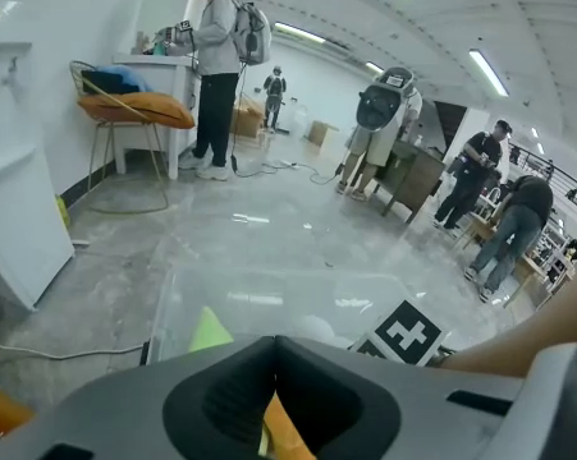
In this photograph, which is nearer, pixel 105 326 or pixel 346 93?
pixel 105 326

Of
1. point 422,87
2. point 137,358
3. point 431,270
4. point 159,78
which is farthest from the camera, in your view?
point 422,87

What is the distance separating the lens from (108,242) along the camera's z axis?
2.142ft

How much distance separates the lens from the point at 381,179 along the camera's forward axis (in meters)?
2.40

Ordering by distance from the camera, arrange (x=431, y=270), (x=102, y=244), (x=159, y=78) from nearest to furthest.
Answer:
(x=102, y=244) → (x=159, y=78) → (x=431, y=270)

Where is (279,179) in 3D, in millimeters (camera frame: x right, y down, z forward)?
(-87, -509, 1927)

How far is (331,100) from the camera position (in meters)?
5.05

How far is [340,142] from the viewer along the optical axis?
3.88m

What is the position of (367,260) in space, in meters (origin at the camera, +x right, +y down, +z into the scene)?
(0.510, 0.188, 1.202)

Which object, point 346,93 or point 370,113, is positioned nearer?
point 370,113

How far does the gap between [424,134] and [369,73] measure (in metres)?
2.60

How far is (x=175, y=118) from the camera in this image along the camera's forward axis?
2.589 feet

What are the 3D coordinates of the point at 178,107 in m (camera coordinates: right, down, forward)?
(-0.524, -0.609, 0.785)

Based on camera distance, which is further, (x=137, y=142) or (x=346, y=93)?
(x=346, y=93)

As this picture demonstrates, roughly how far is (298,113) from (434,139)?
4.24m

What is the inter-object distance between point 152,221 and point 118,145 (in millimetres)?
788

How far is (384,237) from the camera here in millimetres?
1587

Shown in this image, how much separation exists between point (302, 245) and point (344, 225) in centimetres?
56.7

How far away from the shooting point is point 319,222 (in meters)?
1.39

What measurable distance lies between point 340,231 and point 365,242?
0.20 metres

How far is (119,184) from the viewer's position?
1.03 meters

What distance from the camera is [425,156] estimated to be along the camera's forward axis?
168.4 cm

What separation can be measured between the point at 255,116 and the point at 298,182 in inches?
82.15
